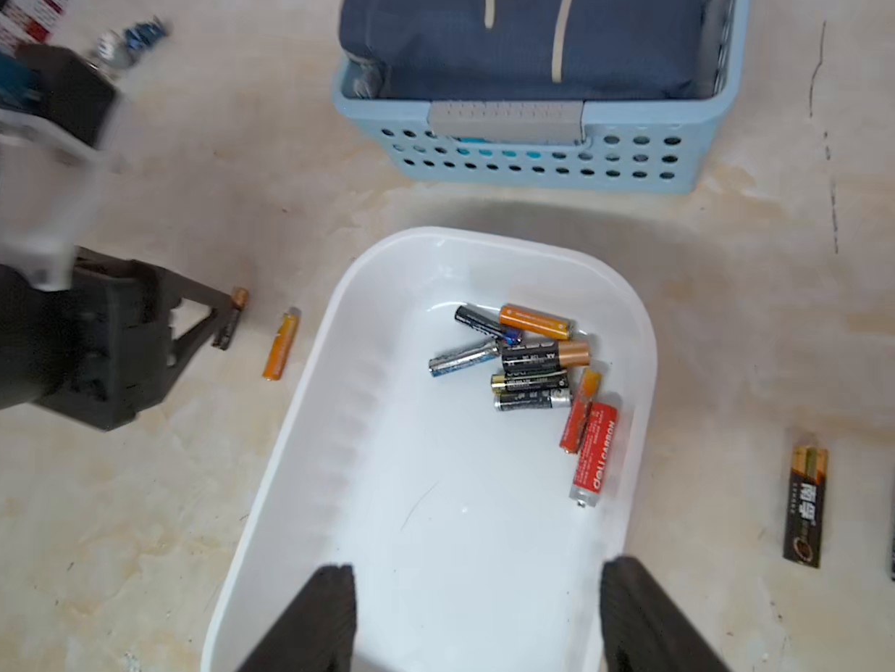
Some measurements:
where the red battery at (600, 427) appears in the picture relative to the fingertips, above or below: Above.
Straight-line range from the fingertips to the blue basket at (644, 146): 22.4 centimeters.
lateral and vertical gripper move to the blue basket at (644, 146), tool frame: 8.6 centimeters to the right, 5.2 centimeters up.
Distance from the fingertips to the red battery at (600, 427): 16.8 centimeters.
